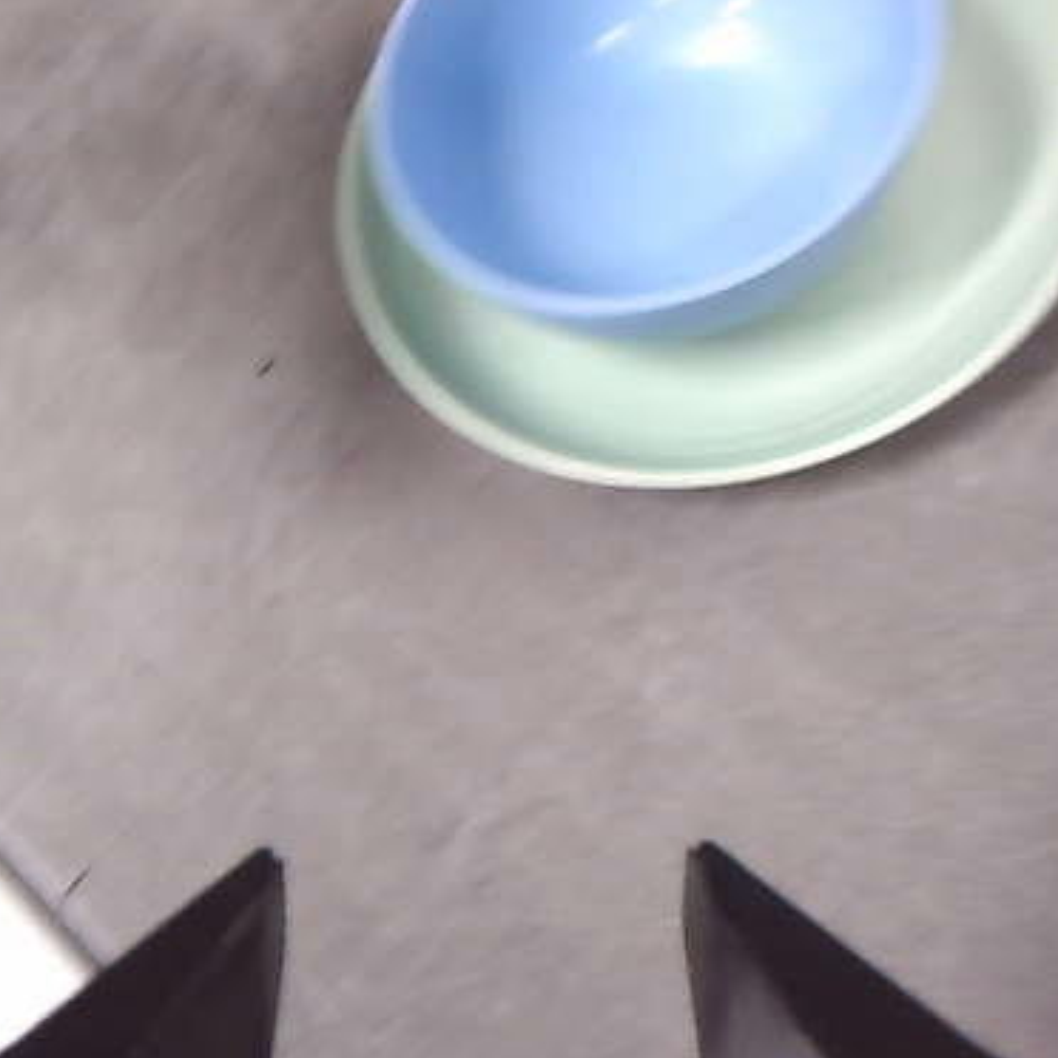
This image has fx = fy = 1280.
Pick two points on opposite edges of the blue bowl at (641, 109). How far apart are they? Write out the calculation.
Real size ≈ 13.3 cm
Edge pixels: (371, 119), (920, 119)
Size in pixels = 920 - 371 = 549 px
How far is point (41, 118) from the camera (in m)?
0.440
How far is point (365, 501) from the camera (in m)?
0.358
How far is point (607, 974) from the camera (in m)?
0.299
